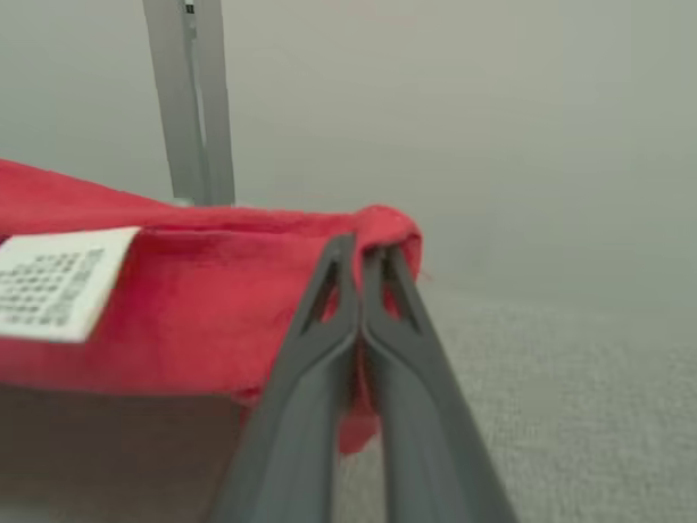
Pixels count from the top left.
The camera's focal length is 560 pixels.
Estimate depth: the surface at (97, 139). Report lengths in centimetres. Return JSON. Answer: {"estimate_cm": 61.4}
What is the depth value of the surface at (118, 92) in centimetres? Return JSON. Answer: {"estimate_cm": 57.9}
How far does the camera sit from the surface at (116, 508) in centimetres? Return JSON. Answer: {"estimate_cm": 19.8}
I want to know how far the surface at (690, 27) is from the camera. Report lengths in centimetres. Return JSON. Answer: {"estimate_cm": 45.0}
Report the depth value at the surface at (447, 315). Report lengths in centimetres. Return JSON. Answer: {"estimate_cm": 30.6}
